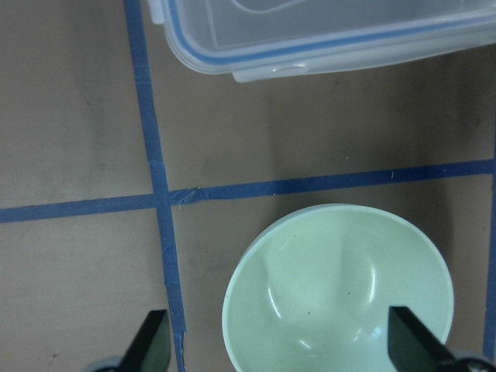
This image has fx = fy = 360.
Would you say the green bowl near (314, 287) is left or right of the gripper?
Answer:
Right.
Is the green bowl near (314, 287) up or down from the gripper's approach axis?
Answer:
Down.
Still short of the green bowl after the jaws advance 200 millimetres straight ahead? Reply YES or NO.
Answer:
NO.
